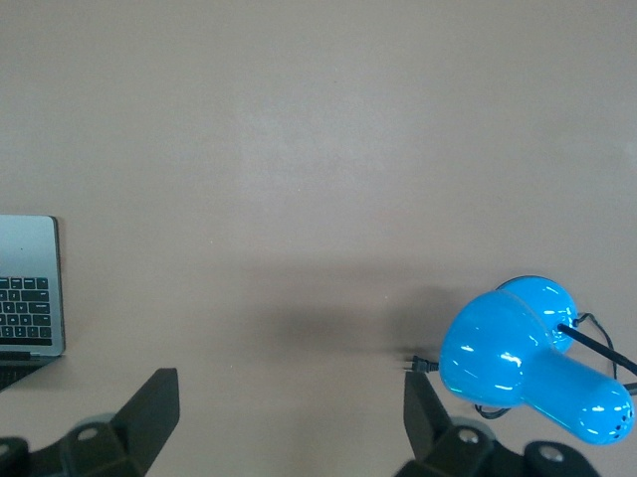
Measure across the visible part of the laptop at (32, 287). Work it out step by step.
Physical size ≈ 22.8 cm
Edge pixels: (32, 216), (32, 372)
Size in the image = 372 - 216 = 156 px
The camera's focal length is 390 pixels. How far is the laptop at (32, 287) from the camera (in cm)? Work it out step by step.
Depth = focal length * physical size / size in the image = 390 * 22.8 / 156 = 57.0 cm
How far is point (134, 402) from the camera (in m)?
0.121
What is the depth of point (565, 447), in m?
0.097
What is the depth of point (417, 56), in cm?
53.4
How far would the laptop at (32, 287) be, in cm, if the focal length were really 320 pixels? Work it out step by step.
Depth = focal length * physical size / size in the image = 320 * 22.8 / 156 = 46.8 cm
